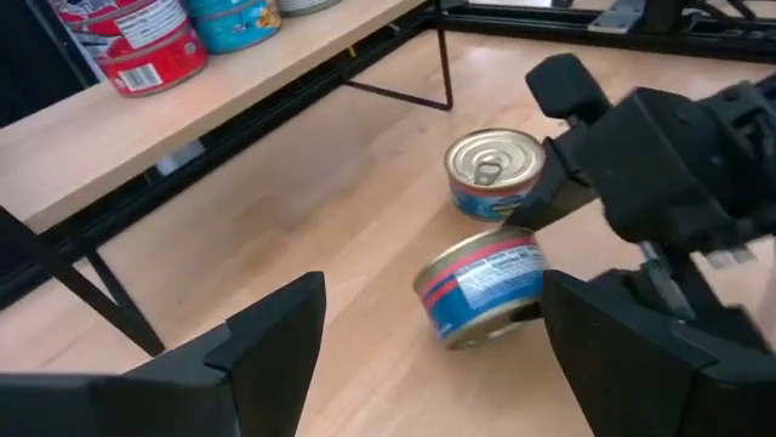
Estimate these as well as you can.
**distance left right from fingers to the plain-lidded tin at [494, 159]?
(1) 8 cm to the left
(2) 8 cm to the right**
(2) 8 cm to the right

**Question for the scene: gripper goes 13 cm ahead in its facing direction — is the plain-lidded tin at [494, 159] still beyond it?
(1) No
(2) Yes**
(2) Yes

